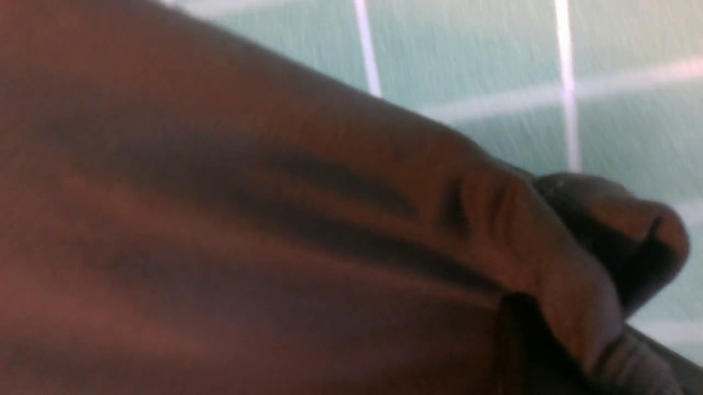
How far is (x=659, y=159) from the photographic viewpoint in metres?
0.117

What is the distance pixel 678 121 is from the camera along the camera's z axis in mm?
114

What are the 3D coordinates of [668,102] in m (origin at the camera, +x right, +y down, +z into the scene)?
(0.069, -0.024, 0.113)

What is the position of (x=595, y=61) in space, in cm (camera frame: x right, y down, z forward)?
(5.2, -3.2, 11.1)

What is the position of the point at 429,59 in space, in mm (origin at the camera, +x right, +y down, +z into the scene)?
(16, -34, 114)

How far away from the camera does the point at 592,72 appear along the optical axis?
11.2cm

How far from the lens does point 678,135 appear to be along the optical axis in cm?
11.5

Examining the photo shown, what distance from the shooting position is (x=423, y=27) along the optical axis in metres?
0.112

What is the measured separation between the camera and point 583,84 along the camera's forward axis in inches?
4.45

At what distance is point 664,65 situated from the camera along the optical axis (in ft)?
0.361

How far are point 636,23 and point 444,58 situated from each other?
4.1 cm

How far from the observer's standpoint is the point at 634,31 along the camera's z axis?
10.8 cm

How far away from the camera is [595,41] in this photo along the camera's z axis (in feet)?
0.360
